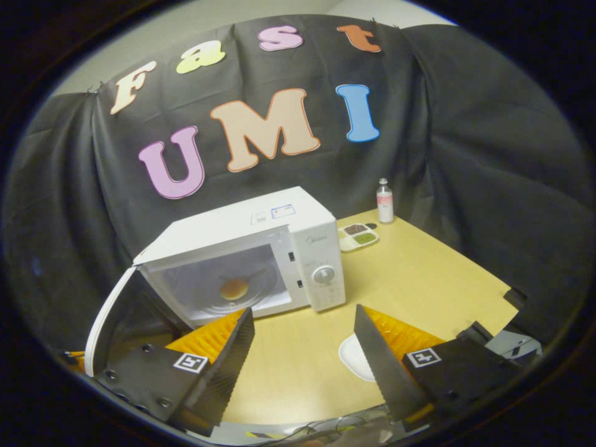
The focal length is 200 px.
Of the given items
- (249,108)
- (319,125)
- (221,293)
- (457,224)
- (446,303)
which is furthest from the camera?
(457,224)

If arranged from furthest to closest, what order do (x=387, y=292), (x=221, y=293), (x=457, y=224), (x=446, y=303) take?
(x=457, y=224), (x=221, y=293), (x=387, y=292), (x=446, y=303)

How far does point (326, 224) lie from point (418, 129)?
80.5 cm

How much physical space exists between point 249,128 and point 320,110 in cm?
27.6

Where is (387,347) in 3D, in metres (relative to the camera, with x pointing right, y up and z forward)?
(0.046, -0.072, 0.075)

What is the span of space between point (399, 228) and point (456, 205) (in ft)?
1.387

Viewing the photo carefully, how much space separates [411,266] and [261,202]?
45.7 centimetres

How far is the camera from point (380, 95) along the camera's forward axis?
617 mm

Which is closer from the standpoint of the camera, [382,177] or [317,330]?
[317,330]

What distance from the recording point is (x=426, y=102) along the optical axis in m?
0.613

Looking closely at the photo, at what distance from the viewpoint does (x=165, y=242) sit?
0.397 metres

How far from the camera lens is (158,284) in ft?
1.107

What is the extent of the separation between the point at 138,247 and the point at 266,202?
2.572 ft

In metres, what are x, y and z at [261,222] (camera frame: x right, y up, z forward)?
(-0.069, 0.002, 0.370)

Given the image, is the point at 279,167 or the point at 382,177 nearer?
the point at 279,167

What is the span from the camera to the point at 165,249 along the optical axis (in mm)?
355

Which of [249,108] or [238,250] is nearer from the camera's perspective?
[238,250]

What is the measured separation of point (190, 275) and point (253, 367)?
37.1 cm

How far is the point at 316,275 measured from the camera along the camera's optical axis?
1.166ft

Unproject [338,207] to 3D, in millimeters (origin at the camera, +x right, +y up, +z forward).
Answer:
(168, 76, 819)

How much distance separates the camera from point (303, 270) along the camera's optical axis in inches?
13.85

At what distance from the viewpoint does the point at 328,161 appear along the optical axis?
730 millimetres

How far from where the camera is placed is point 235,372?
77 millimetres
